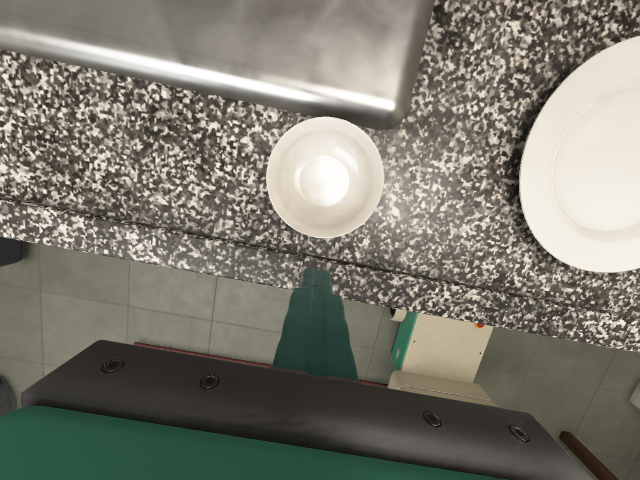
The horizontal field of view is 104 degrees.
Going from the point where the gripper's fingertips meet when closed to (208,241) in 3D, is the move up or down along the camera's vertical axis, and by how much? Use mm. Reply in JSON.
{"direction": "up", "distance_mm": 33}

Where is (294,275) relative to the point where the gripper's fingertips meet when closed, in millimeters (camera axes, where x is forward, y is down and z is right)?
(110, 10, -28)

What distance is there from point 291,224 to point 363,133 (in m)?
0.12

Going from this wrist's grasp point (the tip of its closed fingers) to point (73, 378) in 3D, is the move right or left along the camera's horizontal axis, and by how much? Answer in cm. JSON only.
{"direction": "left", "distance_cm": 5.2}

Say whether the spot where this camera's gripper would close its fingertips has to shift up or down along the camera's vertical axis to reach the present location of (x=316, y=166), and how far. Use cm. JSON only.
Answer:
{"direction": "up", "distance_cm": 12.2}

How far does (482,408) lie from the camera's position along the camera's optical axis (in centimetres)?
7.3

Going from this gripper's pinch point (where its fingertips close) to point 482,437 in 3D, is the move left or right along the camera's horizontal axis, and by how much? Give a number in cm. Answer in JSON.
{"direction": "right", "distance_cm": 4.5}

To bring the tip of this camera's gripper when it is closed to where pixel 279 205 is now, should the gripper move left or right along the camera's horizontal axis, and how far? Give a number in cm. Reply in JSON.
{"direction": "left", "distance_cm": 4.0}

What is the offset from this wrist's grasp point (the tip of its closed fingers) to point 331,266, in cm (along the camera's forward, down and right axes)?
(10.8, -0.2, 1.8)

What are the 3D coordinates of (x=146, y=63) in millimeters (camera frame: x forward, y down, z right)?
(260, -185, -182)

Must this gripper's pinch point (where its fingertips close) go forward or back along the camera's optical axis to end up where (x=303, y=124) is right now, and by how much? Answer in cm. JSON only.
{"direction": "forward", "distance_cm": 3.8}

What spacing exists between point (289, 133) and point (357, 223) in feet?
0.38

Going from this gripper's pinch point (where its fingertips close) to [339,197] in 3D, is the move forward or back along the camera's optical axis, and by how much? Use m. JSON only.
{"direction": "forward", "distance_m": 0.093}

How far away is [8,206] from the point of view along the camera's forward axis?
0.30 metres

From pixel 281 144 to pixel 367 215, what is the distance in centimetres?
11.4

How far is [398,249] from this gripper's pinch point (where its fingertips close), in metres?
0.16

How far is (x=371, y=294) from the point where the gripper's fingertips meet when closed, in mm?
140

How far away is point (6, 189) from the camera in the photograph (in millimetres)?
302

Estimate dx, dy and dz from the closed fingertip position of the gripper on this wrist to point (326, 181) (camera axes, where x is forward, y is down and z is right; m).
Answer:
(0.090, -0.105, 0.012)

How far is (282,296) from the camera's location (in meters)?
1.32
